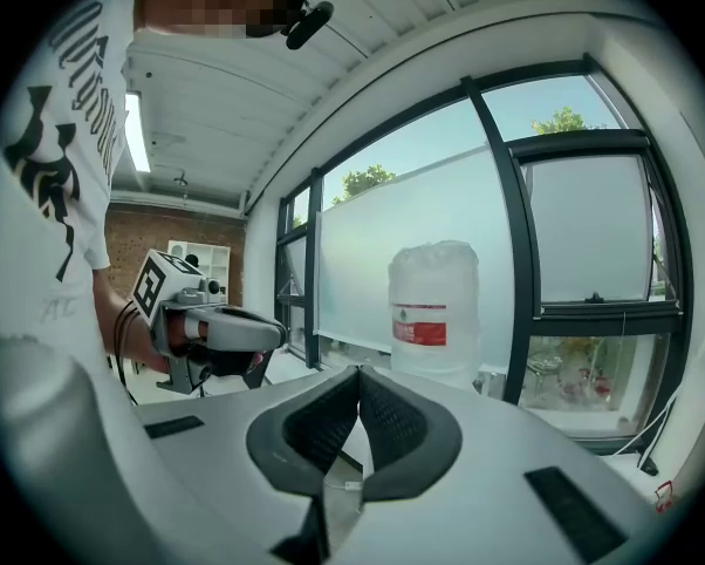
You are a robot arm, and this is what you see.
I wonder if pixel column 293, row 250 is further away from the camera than pixel column 512, row 344. Yes or no?
=> Yes
What's the distance from my viewpoint to pixel column 497, row 164? [m] Just the number.
=> 0.62
Is pixel column 521, row 242 more than 0.4 m from where the picture was taken? Yes or no?
=> Yes
Need depth of pixel column 334, row 136 from the camera. [m] Just the number.
=> 1.36
Estimate the distance from the camera to pixel column 273, row 215. [m] Just the number.
=> 2.44
Need depth of pixel column 268, row 252 from the camera. [m] Just the number.
=> 2.39
